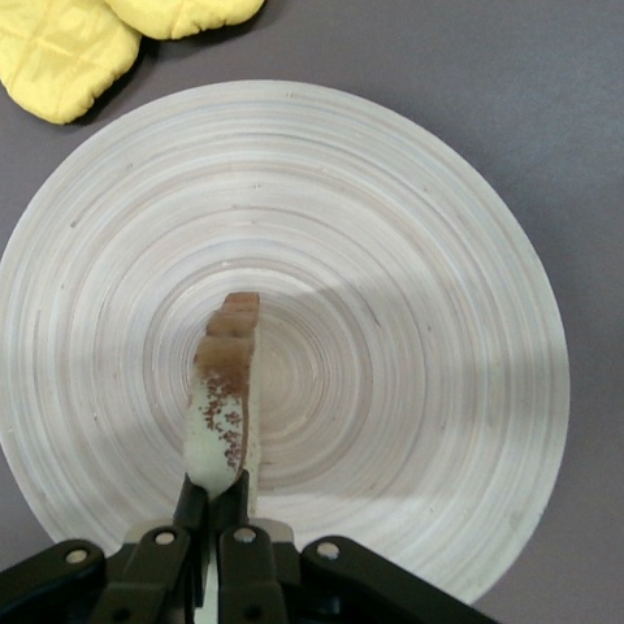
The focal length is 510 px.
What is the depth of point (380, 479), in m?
0.264
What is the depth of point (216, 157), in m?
0.250
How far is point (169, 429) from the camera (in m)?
0.296
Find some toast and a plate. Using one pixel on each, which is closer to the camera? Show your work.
Toast: at (225, 404), depth ≈ 14.7 cm
Plate: at (402, 260), depth ≈ 24.2 cm
Compare the depths: 14.7 < 24.2
Closer to the camera: toast
